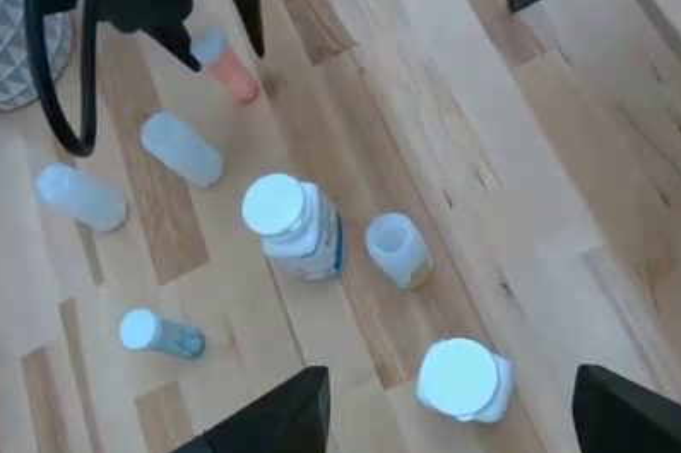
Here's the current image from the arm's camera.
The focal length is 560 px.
Question: Which way across the photo must the slim translucent orange bottle be dragged so that it reaches the cap at (459, 376)? Choose right or left.
[A] right [B] left
Answer: [A] right

Question: In the image, to move the cap at (459, 376) to the slim translucent orange bottle, is the direction down or up?
[A] down [B] up
Answer: [B] up

